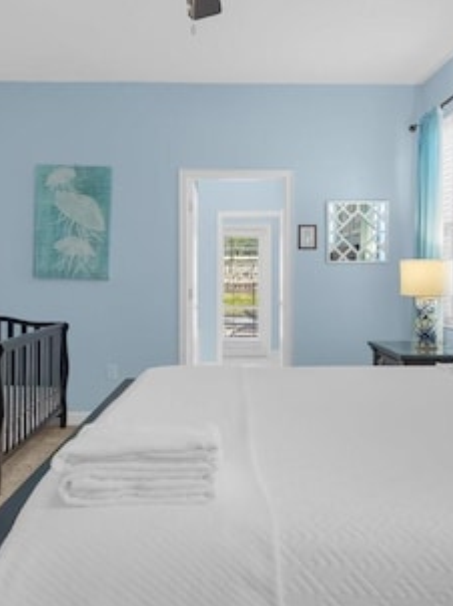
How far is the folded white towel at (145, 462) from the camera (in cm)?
115.0
